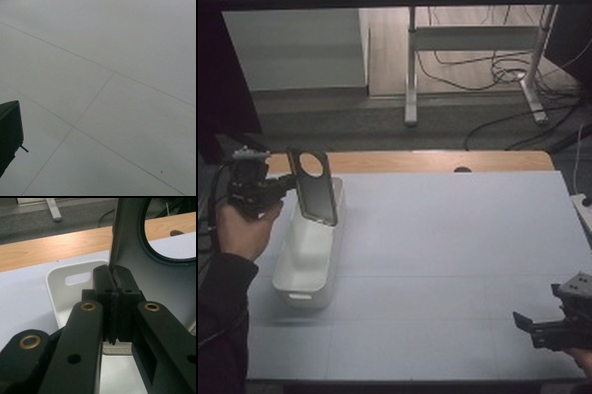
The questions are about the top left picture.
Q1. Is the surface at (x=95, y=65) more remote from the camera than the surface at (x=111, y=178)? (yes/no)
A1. yes

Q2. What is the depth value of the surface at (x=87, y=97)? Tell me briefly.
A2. The surface at (x=87, y=97) sits 22.3 cm from the camera.

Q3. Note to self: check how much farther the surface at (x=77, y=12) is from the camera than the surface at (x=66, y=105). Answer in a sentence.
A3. Along the optical axis, the surface at (x=77, y=12) lies beyond the surface at (x=66, y=105) by 10.1 cm.

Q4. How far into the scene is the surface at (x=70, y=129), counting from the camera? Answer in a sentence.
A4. The range from the camera to the surface at (x=70, y=129) is 20.2 cm.

